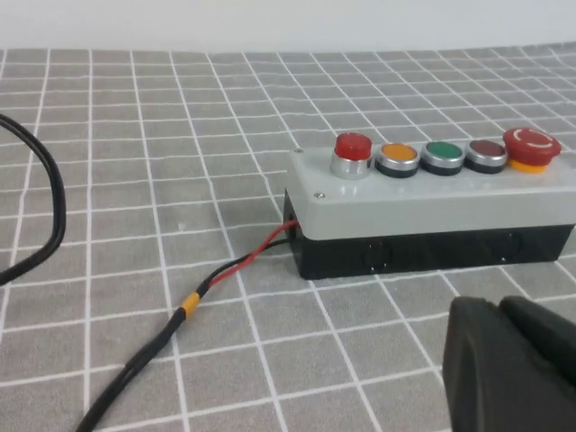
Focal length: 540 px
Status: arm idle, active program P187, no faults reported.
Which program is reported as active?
The active program is P187.

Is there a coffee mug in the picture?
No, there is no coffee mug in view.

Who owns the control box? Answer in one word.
Unknown

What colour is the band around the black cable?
Orange-yellow

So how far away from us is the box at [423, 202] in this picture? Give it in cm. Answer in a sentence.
Seen from the camera, the box at [423, 202] lies at a depth of 35.5 cm.

